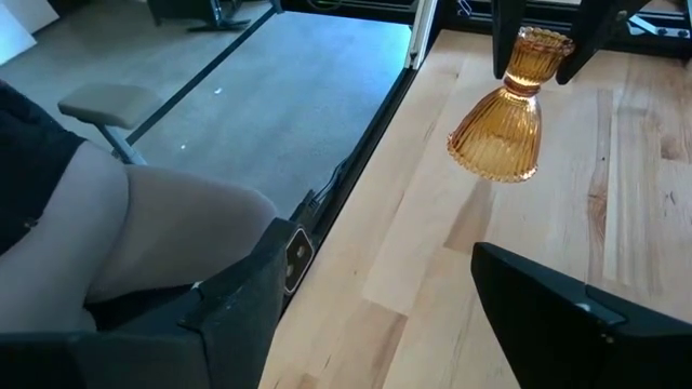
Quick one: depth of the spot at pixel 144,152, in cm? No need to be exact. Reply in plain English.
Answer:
From where the picture was taken, the spot at pixel 144,152 is about 167 cm away.
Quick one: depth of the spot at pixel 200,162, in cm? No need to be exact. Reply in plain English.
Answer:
From where the picture was taken, the spot at pixel 200,162 is about 160 cm away.
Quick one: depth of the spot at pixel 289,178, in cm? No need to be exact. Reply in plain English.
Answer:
From where the picture was taken, the spot at pixel 289,178 is about 148 cm away.
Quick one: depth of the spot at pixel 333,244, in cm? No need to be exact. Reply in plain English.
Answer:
From where the picture was taken, the spot at pixel 333,244 is about 32 cm away.
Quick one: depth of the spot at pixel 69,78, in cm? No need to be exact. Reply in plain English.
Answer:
From where the picture was taken, the spot at pixel 69,78 is about 218 cm away.
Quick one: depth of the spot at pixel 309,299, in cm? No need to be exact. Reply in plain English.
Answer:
From where the picture was taken, the spot at pixel 309,299 is about 29 cm away.
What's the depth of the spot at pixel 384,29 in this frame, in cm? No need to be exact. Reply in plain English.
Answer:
From where the picture was taken, the spot at pixel 384,29 is about 214 cm away.
